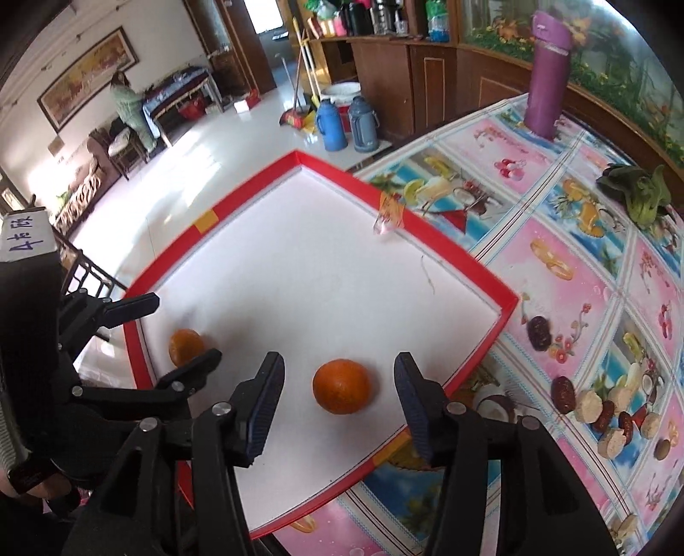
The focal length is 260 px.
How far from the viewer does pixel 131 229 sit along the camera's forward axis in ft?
5.772

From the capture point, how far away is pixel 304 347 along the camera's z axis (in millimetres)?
182

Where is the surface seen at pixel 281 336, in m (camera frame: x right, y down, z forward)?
(-0.043, 0.035, 0.189)

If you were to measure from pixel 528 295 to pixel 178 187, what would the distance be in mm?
2426

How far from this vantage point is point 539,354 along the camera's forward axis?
0.156 m

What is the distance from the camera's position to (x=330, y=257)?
216 millimetres

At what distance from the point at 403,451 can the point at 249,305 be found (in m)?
0.161

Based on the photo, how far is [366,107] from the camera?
125.8 cm

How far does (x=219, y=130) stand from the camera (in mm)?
2298

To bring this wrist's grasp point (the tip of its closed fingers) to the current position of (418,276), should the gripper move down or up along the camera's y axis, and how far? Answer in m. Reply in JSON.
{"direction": "up", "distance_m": 0.046}

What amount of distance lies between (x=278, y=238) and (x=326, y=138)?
1.568 m

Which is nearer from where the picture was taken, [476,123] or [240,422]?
[240,422]

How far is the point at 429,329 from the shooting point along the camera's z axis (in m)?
0.174

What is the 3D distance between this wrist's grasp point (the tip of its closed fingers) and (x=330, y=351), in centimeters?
5.0

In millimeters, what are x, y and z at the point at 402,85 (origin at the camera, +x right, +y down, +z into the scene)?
(340, -1088, 1070)

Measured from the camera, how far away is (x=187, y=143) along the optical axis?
236.2 centimetres

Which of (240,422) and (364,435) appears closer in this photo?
(240,422)

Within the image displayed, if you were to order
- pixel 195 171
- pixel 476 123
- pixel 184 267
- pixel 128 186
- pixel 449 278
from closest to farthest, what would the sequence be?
pixel 449 278 < pixel 184 267 < pixel 476 123 < pixel 195 171 < pixel 128 186

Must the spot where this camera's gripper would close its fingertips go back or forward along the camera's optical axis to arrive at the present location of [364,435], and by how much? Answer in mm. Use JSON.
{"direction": "forward", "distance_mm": 19}

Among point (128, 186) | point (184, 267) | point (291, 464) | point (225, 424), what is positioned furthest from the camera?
point (128, 186)

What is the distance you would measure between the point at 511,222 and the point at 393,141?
1.549 metres

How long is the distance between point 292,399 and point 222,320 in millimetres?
91

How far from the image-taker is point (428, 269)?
0.196m

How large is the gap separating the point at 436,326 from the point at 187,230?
0.814ft

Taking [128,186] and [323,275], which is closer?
[323,275]

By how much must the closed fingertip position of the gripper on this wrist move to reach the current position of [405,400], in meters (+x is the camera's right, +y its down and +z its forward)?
(0.025, 0.008, -0.032)

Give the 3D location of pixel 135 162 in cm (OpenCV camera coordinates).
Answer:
(-287.3, -178.1, 255.7)
